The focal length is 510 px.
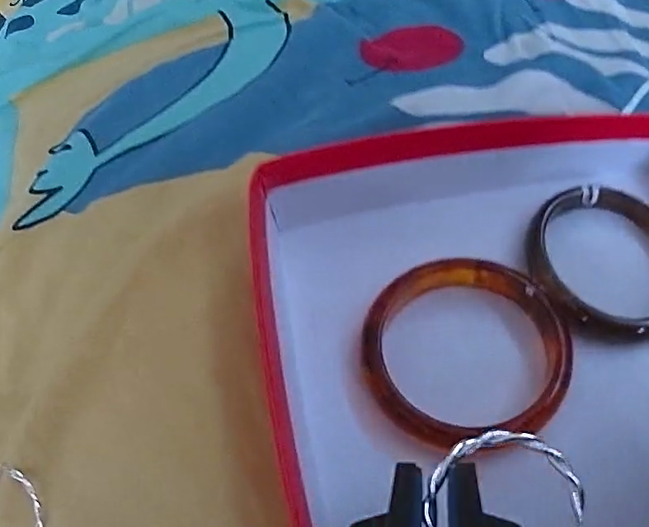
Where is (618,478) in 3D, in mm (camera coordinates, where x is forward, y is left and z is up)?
(142, -100, -73)

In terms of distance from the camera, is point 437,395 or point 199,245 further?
point 199,245

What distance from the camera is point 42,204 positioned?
10.31 inches

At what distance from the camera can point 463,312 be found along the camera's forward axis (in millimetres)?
186

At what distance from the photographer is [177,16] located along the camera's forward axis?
1.169ft

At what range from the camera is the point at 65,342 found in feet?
0.686

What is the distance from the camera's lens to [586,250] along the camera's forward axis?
0.635 ft

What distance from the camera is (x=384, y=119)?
0.236 meters

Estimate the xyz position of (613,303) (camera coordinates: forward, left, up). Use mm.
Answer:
(179, -114, -14)

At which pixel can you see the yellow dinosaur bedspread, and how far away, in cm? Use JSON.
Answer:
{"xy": [114, 327], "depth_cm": 20.7}

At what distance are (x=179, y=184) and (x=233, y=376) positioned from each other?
10.8 centimetres

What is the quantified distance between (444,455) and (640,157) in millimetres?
168

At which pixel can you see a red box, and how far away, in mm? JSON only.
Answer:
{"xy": [270, 318], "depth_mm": 167}

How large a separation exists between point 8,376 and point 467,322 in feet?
0.695

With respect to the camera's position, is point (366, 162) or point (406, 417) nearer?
point (406, 417)

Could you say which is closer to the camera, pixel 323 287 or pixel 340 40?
pixel 323 287

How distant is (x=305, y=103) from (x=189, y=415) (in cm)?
17.1

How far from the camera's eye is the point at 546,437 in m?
0.155

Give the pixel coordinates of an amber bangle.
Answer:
(379, 359)

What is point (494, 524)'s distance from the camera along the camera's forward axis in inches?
3.23
